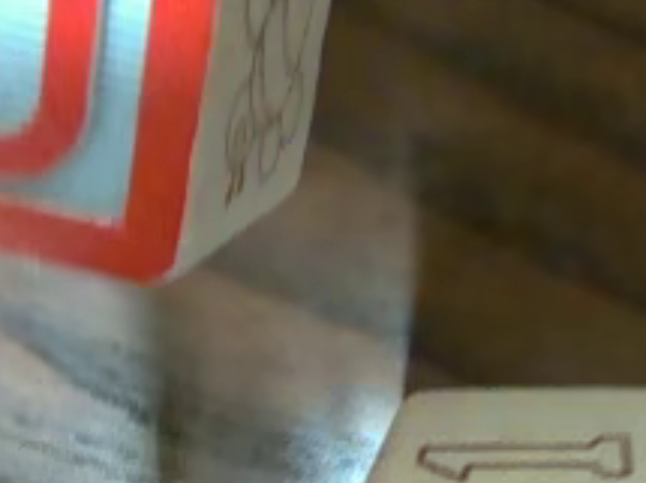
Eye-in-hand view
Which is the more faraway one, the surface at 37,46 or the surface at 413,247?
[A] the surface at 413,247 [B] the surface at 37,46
A
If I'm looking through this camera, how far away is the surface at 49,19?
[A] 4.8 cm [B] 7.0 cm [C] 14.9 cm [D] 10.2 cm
B
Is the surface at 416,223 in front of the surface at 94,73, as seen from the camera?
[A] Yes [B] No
B
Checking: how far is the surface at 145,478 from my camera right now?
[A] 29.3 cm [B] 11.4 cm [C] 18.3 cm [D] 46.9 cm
B
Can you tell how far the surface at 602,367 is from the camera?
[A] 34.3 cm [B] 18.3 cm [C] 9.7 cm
C
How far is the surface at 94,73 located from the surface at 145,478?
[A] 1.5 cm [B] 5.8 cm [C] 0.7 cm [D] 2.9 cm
B
